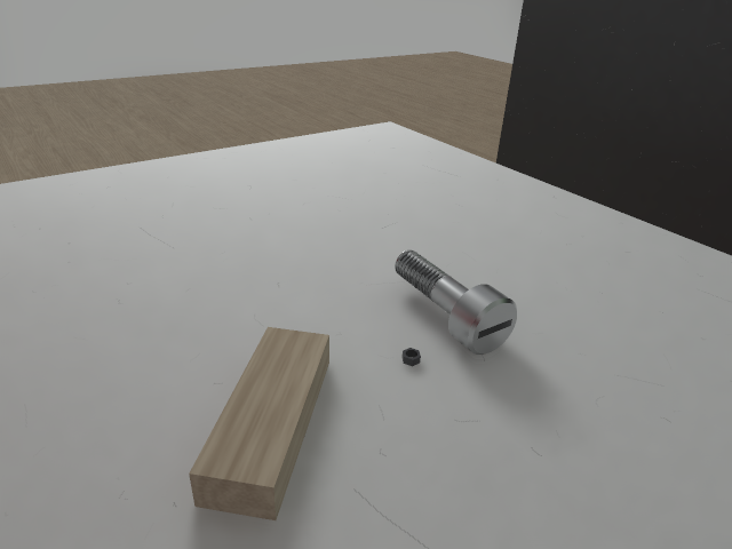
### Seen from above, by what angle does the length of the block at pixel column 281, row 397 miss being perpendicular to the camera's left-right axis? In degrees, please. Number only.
8

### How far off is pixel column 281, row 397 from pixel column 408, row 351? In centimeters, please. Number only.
8.9

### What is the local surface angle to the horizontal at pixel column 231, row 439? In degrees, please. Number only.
0

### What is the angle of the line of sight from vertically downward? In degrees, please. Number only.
59

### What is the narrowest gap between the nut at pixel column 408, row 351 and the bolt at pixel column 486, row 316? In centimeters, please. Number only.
2.2

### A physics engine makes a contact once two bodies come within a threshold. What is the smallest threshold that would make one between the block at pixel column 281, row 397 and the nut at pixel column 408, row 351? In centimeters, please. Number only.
4.2

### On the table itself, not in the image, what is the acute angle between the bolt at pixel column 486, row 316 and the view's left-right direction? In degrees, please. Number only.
58

